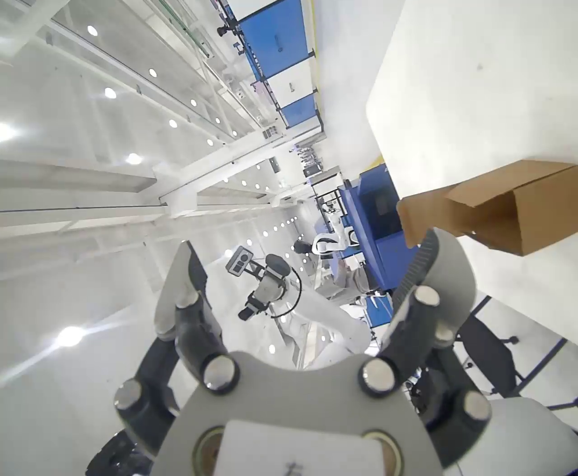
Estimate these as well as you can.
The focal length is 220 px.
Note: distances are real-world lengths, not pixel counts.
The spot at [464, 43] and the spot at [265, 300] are 0.55 metres apart.
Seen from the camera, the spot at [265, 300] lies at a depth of 0.47 metres.
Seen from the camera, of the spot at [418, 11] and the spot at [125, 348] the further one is the spot at [125, 348].
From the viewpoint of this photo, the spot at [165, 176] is 4.94 metres away.
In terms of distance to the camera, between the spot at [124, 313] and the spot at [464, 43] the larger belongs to the spot at [124, 313].
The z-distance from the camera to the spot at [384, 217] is 1.34 metres.
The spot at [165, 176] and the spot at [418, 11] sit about 5.66 metres from each other.
